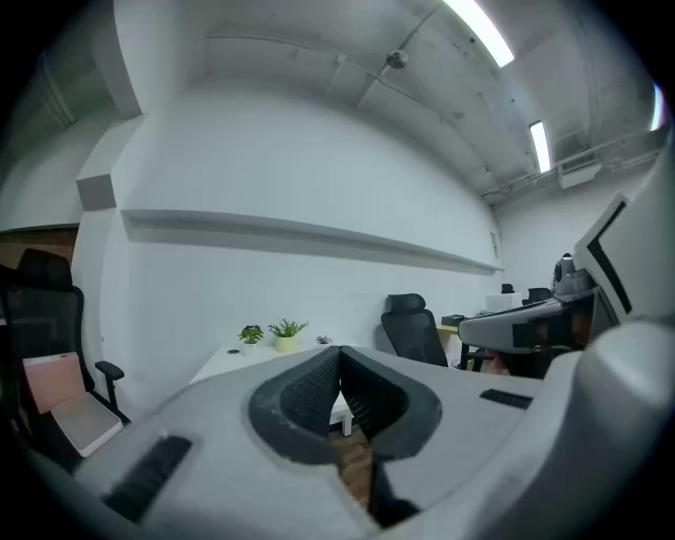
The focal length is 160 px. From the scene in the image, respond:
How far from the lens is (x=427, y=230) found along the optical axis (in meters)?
1.377

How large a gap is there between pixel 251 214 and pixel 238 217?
0.292 ft

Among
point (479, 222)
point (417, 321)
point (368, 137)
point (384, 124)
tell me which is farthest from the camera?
point (479, 222)

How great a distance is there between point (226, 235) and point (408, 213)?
4.589 ft

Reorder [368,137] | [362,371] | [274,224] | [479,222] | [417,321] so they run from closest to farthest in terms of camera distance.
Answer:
[362,371] < [274,224] < [417,321] < [368,137] < [479,222]

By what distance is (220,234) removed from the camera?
81.9cm

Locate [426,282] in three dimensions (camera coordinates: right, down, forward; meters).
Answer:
(0.910, 0.134, 1.511)

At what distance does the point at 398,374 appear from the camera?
0.223 feet

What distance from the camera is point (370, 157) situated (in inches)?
47.70

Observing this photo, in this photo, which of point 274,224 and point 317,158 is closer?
point 274,224

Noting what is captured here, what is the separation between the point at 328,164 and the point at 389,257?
89.0 centimetres

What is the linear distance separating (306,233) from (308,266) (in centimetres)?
22.4

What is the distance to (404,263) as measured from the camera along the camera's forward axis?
1401 millimetres

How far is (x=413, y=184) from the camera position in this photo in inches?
55.76

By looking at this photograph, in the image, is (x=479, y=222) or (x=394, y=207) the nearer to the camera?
(x=394, y=207)

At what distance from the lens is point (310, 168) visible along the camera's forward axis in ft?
3.117

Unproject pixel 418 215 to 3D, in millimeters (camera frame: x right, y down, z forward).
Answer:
(742, -497, 1346)

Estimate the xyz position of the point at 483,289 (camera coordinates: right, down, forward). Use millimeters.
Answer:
(2613, 367, 2263)

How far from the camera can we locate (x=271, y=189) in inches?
32.50

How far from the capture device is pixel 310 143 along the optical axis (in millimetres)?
979

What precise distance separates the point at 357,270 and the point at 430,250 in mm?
824

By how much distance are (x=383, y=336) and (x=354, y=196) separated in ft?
3.602
